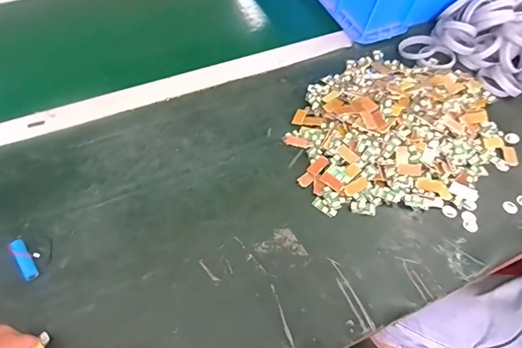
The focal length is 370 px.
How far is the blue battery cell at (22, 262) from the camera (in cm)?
41.9
